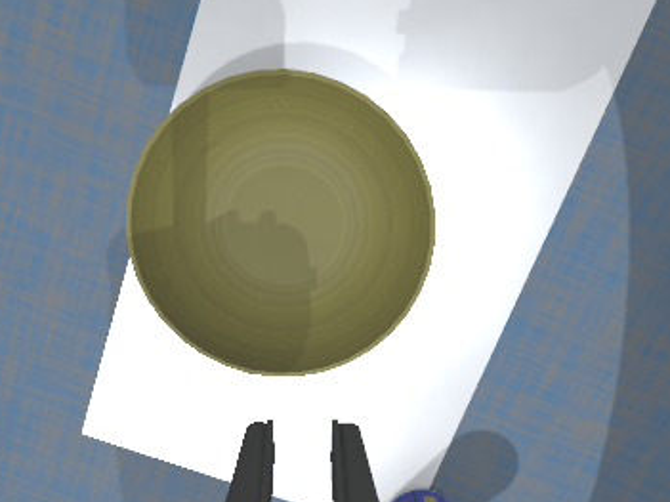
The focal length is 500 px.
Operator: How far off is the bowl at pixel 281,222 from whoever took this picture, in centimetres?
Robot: 33.0 cm
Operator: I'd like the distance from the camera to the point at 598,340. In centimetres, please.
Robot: 35.7 cm
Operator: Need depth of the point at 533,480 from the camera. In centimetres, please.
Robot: 37.8 cm
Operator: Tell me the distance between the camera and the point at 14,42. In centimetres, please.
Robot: 30.8 cm
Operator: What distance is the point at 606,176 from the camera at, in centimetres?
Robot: 33.5 cm
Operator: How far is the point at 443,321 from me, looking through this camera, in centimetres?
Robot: 35.1 cm
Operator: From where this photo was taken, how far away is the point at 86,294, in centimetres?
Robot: 34.1 cm
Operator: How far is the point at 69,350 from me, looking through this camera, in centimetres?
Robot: 34.9 cm
